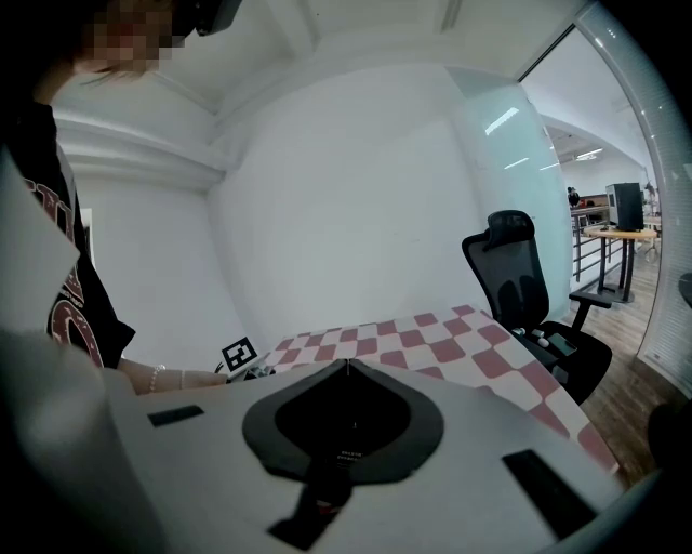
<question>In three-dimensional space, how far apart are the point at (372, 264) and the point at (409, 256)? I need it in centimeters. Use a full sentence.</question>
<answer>The point at (409, 256) lies at a distance from the point at (372, 264) of about 25.4 cm.</answer>
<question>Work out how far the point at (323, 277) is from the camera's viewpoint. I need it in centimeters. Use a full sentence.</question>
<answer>The range from the camera to the point at (323, 277) is 119.6 cm.</answer>
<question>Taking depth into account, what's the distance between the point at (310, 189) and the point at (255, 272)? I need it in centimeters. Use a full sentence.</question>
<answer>From the point at (310, 189) to the point at (255, 272) it is 82.0 cm.</answer>
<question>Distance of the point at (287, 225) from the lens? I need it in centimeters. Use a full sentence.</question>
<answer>The depth at the point at (287, 225) is 115.6 cm.</answer>
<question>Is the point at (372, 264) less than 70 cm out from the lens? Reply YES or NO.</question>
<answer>NO</answer>
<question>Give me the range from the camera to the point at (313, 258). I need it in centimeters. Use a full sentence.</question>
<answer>Seen from the camera, the point at (313, 258) lies at a depth of 117.7 cm.</answer>
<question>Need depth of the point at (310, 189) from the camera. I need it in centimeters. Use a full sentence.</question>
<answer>The range from the camera to the point at (310, 189) is 106.3 cm.</answer>
